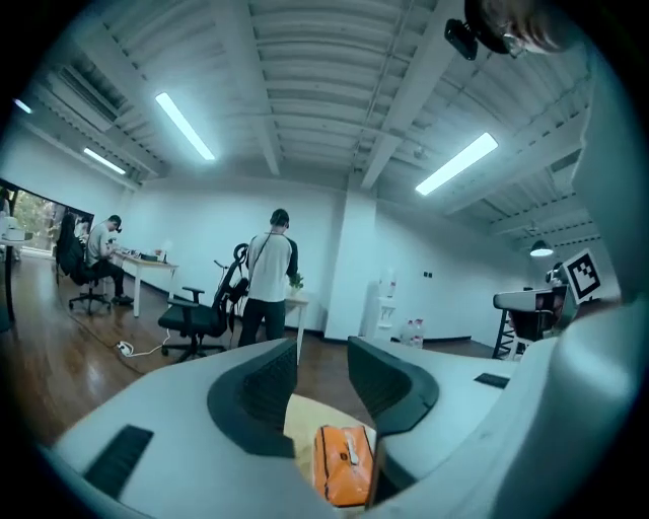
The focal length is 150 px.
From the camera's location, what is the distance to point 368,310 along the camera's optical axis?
7.927 ft

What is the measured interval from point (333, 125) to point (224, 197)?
216.4cm

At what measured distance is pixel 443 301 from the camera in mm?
2551

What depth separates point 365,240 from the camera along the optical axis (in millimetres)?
2379

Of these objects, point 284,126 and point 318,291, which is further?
point 318,291

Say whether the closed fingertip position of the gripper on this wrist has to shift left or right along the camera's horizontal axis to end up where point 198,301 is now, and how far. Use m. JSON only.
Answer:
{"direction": "left", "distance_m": 1.260}

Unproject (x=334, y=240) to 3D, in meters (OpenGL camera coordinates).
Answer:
(0.187, 0.301, -2.510)

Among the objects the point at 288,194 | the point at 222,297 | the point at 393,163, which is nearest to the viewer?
the point at 222,297

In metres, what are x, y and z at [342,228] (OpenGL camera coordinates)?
(0.303, 0.474, -2.348)

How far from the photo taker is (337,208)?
2.532 m

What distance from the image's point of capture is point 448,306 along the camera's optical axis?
255.0 centimetres

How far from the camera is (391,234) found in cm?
255.2

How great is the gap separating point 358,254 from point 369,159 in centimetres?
144.1

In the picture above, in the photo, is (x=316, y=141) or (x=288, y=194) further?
(x=288, y=194)

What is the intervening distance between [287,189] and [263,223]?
73.3 centimetres

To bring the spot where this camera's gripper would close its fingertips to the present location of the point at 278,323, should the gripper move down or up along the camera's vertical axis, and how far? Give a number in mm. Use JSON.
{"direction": "down", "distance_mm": 500}

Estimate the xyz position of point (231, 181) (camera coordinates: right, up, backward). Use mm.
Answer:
(-1690, 1433, -2430)

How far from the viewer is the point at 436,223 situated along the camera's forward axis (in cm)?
261.0

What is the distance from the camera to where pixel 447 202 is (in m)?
2.464

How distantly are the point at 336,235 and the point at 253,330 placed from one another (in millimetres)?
1861

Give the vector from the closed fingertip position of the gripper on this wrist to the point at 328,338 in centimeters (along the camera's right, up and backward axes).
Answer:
(7.4, -118.9, -213.0)

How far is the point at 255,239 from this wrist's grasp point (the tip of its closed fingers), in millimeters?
1294

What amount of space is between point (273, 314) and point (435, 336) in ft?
10.427

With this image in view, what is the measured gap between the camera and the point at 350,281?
2339mm

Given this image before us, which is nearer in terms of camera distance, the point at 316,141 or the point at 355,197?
the point at 316,141

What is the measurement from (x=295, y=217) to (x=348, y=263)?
1142 millimetres

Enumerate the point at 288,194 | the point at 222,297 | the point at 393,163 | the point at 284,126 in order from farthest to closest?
the point at 288,194 → the point at 393,163 → the point at 284,126 → the point at 222,297
